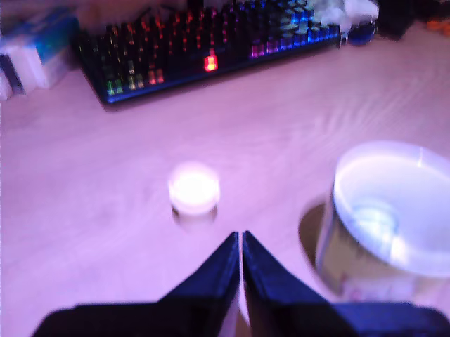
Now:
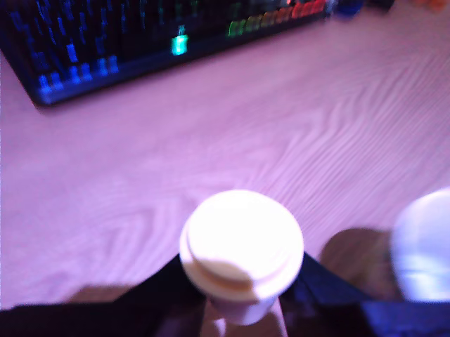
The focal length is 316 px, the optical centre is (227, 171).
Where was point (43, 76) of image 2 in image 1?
[110, 82]
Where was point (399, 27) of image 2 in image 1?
[410, 49]
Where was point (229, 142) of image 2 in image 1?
[243, 136]
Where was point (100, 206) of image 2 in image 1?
[142, 173]
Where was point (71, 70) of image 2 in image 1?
[129, 79]
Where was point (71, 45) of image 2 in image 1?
[131, 61]
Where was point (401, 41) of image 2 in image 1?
[410, 61]
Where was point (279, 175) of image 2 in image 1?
[280, 161]
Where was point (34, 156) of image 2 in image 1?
[99, 138]
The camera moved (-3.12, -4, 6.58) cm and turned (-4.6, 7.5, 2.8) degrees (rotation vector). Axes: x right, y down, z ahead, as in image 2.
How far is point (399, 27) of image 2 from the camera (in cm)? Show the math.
Same point in image 1: (410, 49)
Lens distortion: small
Corrected for the turn = (410, 49) rotated by (4.6, -7.5, -2.8) degrees = (357, 20)
Disparity in x = 357 - 399 = -42 px
Pixels from centre = 357 - 227 = 130 px
Depth = (focal length * move right - pixels from centre * move ahead) / disparity = (316 * (-3.12) - 130 * 6.58) / (-42) = (-985.92 - 855.4) / (-42) = -1841.32 / (-42) = 43.8 cm
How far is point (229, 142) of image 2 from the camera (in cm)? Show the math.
Same point in image 1: (243, 136)
Lens distortion: small
Corrected for the turn = (243, 136) rotated by (4.6, -7.5, -2.8) degrees = (199, 110)
Disparity in y = 110 - 142 = -32 px
Pixels from centre = 110 - 171 = -61 px
Depth = (focal length * move down - pixels from centre * move ahead) / disparity = (316 * (-4) - (-61) * 6.58) / (-32) = (-1264 - (-401.38)) / (-32) = -862.62 / (-32) = 27.0 cm
